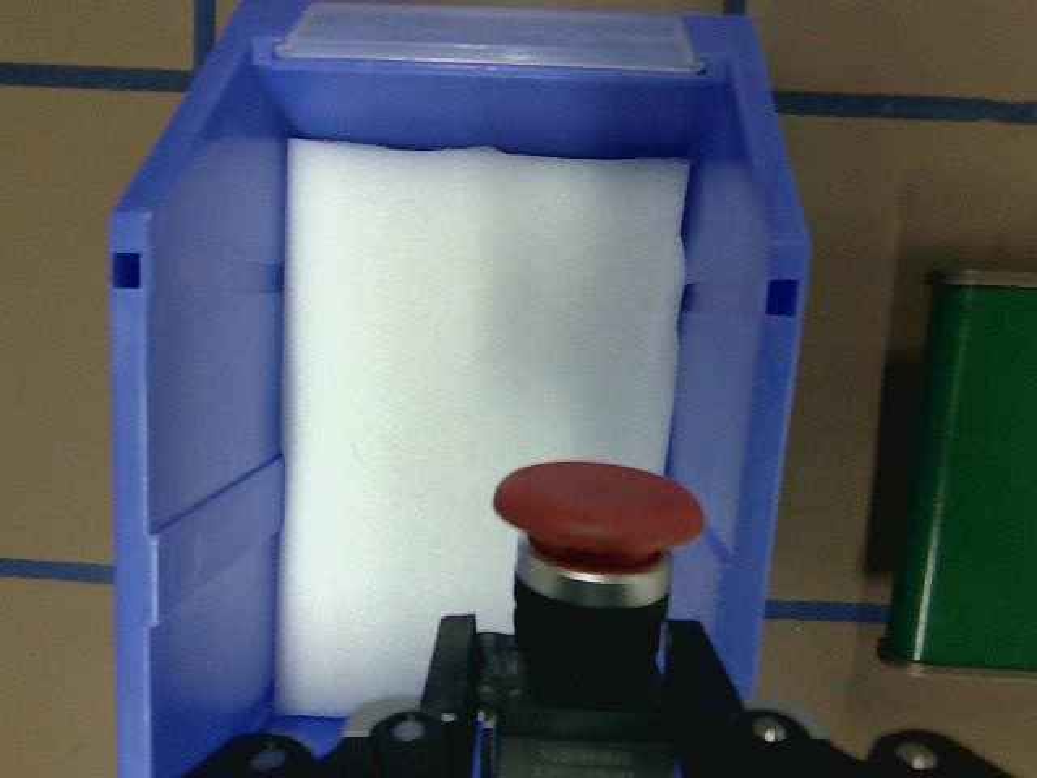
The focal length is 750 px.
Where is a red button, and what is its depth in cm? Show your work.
Position in the image: (600, 517)
Endpoints: (495, 506), (701, 528)
Span in pixels = sqrt((701 - 495)**2 + (528 - 506)**2) = 207 px
True span ~ 4.2 cm
Depth = focal length * true span / span in pixels = 750 * 4.2 / 207 = 15.2 cm
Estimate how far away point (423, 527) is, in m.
0.344
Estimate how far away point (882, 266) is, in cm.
34.5
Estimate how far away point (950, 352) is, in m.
0.284
